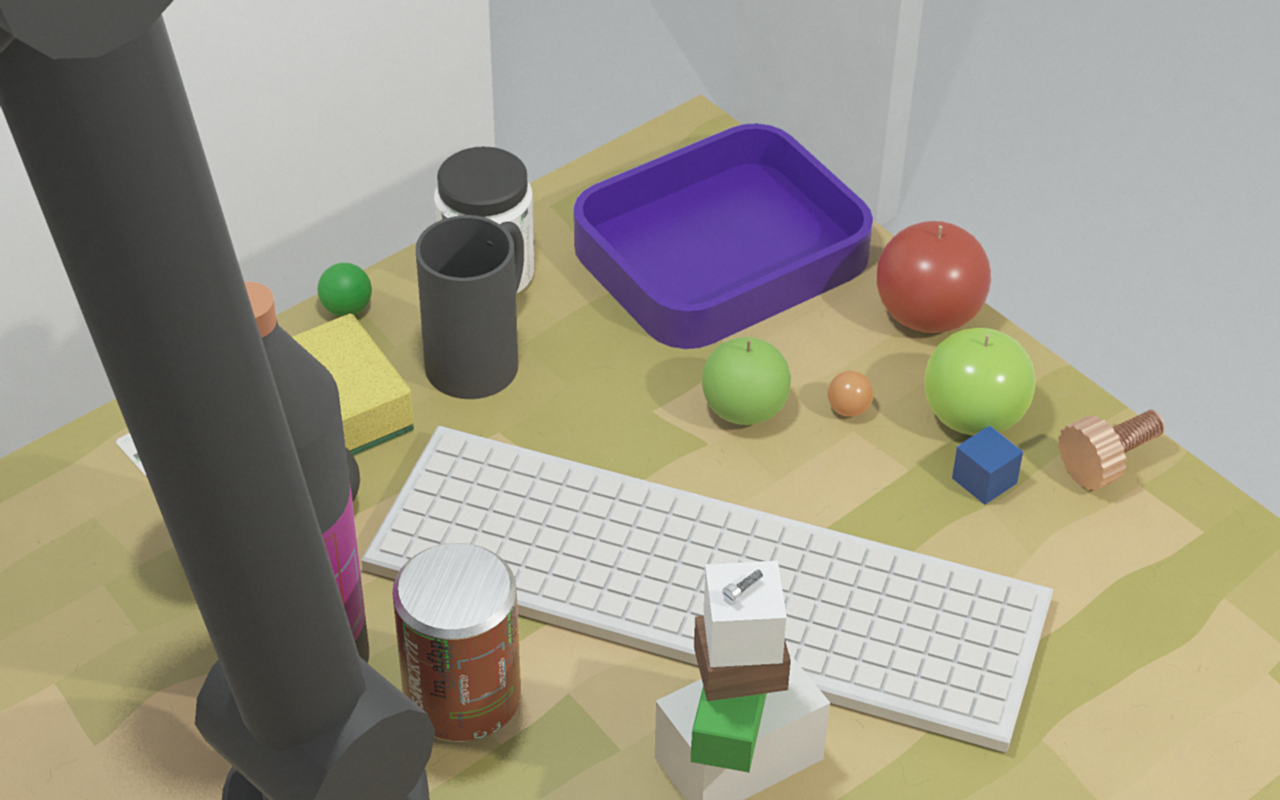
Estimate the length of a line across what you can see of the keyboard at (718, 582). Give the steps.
True size ≈ 43.2 cm
Endpoints: (400, 492), (1029, 670)
Size in the image = √((1029 − 400)² + (670 − 492)²) = 654 px
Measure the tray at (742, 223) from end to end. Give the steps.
True size ≈ 20.1 cm
Endpoints: (604, 286), (839, 179)
Size in the image = √((839 − 604)² + (286 − 179)²) = 258 px
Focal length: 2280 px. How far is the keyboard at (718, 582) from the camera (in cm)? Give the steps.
Depth = focal length × true size / size in the image = 2280 × 43.2 / 654 = 150.6 cm
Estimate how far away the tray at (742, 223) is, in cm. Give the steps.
Depth = focal length × true size / size in the image = 2280 × 20.1 / 258 = 177.6 cm
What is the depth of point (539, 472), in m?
1.548
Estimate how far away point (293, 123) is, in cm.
201.5
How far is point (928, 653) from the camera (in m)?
1.440
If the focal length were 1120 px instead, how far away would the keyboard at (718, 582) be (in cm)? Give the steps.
Depth = focal length × true size / size in the image = 1120 × 43.2 / 654 = 74.0 cm
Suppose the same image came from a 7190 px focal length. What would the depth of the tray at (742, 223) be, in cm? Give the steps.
Depth = focal length × true size / size in the image = 7190 × 20.1 / 258 = 560.2 cm
